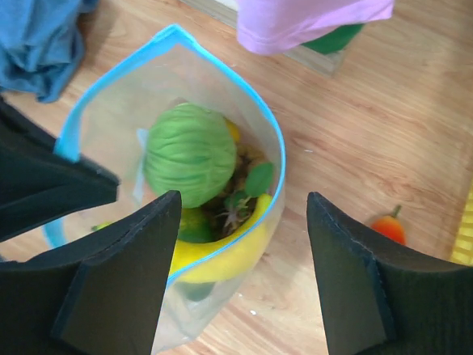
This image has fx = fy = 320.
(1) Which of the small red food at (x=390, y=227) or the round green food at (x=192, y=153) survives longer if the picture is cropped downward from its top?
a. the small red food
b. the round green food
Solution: a
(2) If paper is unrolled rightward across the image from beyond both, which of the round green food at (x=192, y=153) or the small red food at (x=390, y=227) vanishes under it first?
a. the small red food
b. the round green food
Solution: b
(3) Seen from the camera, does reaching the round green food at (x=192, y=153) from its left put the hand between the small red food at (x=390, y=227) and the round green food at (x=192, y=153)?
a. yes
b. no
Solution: b
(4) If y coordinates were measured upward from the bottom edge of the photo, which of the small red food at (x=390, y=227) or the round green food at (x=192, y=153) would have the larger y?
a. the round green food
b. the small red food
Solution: a
